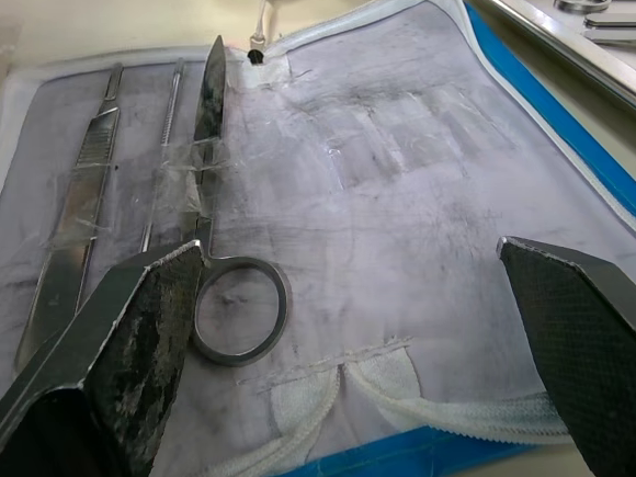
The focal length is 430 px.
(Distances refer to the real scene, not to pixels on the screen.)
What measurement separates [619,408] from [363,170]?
7.8 centimetres

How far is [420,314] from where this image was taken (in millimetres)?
95

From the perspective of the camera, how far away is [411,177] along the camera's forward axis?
0.389ft

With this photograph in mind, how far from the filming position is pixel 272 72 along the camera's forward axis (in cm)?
15.5

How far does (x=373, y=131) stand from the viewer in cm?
13.1

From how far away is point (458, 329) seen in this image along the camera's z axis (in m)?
0.09

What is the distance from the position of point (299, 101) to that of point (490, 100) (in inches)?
2.37

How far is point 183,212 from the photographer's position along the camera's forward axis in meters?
0.11

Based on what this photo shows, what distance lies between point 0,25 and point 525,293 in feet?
0.85

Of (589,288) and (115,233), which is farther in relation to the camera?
(115,233)

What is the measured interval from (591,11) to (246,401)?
0.20 meters

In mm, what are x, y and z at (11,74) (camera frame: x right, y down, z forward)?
(-117, -63, 160)

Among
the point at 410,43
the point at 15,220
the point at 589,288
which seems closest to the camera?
the point at 589,288

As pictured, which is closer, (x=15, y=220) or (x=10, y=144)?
(x=15, y=220)

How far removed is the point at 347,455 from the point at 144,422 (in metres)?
0.04

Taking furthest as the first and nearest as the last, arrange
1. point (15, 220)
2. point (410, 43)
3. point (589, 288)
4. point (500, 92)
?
1. point (410, 43)
2. point (500, 92)
3. point (15, 220)
4. point (589, 288)

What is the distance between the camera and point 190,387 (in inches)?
3.48

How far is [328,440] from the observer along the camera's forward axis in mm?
83

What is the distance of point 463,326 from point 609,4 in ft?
0.56

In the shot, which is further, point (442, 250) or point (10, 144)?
point (10, 144)

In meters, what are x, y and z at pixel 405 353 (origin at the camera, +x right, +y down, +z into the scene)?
(0.018, 0.023, 0.089)

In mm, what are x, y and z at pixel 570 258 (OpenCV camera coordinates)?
(45, 4, 78)

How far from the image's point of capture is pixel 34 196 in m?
0.12
